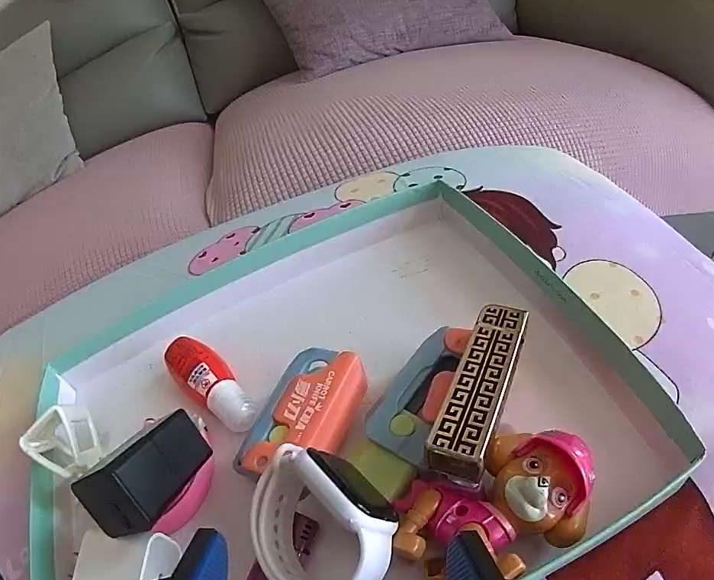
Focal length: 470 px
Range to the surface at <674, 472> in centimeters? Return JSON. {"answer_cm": 15.4}
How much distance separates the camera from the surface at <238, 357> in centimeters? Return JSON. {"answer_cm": 26.3}
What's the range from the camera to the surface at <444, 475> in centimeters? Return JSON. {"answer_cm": 15.6}
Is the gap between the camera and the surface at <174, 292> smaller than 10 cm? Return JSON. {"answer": false}
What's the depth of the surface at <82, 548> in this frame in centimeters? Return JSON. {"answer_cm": 16.2}
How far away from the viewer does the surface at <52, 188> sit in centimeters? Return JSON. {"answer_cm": 70.3}
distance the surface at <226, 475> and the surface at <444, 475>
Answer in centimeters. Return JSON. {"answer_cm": 11.0}
